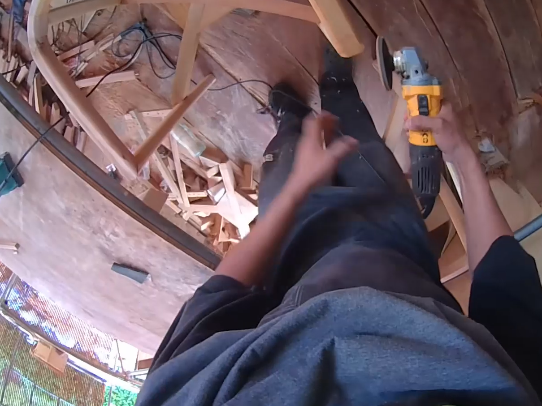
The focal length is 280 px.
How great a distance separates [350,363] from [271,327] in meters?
0.060

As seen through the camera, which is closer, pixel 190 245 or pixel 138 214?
pixel 138 214

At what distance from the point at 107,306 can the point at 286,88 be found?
1208 millimetres

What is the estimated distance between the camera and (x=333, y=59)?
0.983 m

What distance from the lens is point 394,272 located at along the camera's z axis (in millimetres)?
289

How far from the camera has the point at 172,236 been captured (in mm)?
670

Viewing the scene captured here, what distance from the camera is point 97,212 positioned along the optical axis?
23.51 inches

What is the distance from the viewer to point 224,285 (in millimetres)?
387

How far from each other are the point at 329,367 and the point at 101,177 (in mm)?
630

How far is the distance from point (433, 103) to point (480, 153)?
1267 millimetres

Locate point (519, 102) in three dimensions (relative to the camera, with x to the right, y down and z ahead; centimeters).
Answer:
(139.2, -60.8, 101.0)

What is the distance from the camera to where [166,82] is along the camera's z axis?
1.099 metres

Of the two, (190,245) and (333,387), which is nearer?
(333,387)

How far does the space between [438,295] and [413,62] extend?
337mm

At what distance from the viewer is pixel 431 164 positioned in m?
0.406

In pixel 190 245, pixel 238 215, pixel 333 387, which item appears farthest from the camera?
pixel 238 215

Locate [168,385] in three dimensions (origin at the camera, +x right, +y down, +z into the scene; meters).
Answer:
(-0.085, 0.142, 0.172)

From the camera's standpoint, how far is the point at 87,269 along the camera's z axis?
2.608 ft

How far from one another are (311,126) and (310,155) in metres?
0.056

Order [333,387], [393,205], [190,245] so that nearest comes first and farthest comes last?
[333,387]
[393,205]
[190,245]

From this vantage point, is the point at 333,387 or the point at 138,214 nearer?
the point at 333,387

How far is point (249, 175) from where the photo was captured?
1407 mm

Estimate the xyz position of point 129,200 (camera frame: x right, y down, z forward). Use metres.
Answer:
(-0.344, -0.008, 0.603)
